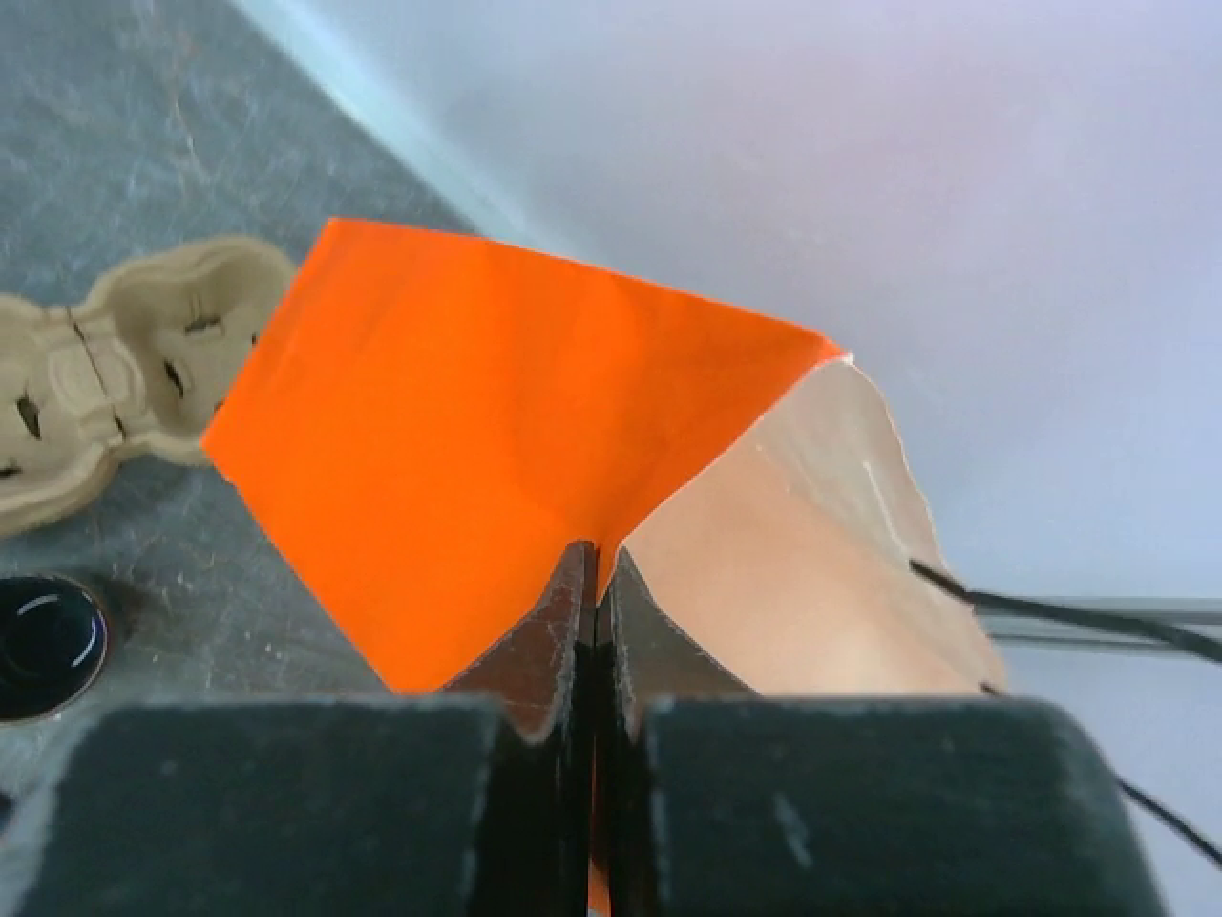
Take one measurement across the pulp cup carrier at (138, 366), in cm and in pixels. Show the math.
Real span ~ 9.3 cm
Opposite edges: (111, 270), (164, 460)
Span in the image = sqrt((164 - 111)**2 + (460 - 270)**2) = 197 px
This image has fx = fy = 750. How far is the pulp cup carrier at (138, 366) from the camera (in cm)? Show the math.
Depth = focal length * real span / span in the image = 750 * 9.3 / 197 = 35.4 cm
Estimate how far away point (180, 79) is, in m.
0.443
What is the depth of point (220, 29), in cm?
45.8
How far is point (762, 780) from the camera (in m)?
0.032
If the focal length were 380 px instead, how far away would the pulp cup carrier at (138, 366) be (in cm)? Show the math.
Depth = focal length * real span / span in the image = 380 * 9.3 / 197 = 17.9 cm
